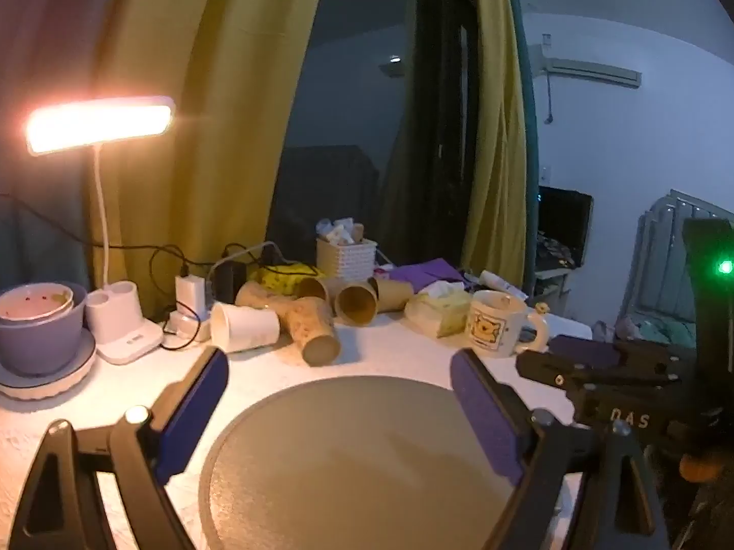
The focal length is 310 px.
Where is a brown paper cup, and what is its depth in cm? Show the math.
Location: (393, 295)
Opposite edges: (387, 311), (392, 280)
Size in pixels = sqrt((392 - 387)**2 + (311 - 280)**2) = 31 px
Real size ~ 6.0 cm
Distance = focal length * real size / size in pixels = 310 * 6.0 / 31 = 60.0 cm
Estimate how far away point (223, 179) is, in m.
0.469
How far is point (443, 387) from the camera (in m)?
0.369
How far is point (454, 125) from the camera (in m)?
1.130
